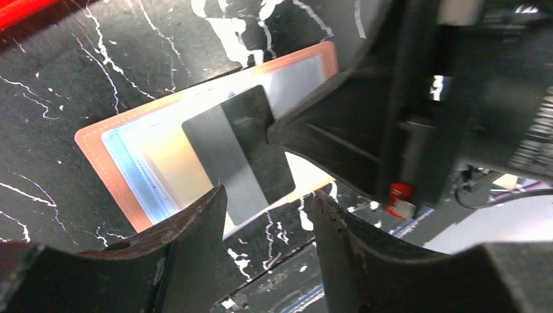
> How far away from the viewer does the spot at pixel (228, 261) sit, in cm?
22.4 cm.
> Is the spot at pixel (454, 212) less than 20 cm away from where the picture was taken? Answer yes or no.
No.
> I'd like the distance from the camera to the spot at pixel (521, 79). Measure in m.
0.082 m.
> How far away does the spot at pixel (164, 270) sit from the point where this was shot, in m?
0.063 m.
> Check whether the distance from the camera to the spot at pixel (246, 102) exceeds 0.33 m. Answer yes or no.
No.
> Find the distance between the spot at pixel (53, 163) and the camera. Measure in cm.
14.6 cm.
